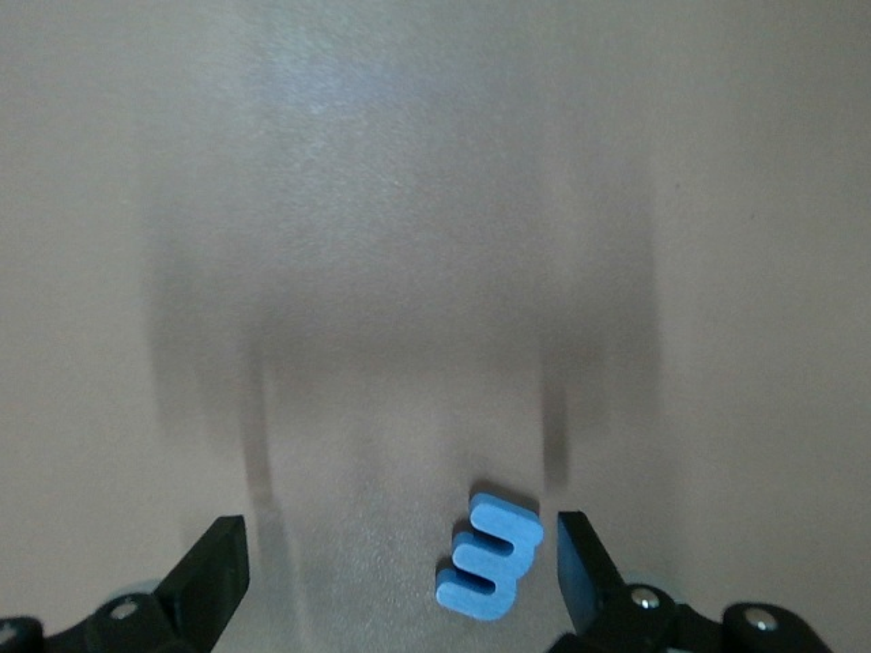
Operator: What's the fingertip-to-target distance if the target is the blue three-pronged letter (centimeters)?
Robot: 2.8 centimetres in a straight line.
